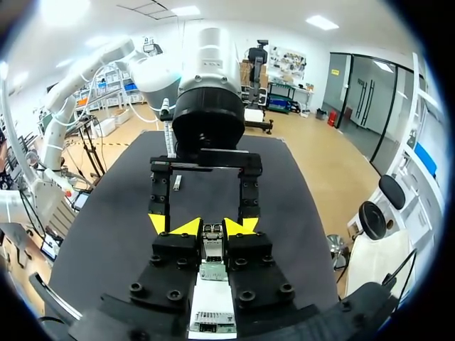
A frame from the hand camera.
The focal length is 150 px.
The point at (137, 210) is 0 centimeters above the work surface.
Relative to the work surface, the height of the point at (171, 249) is 21 centimeters.
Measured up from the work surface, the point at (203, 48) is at 32 centimeters.
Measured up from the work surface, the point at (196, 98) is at 27 centimeters.
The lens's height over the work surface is 30 centimeters.
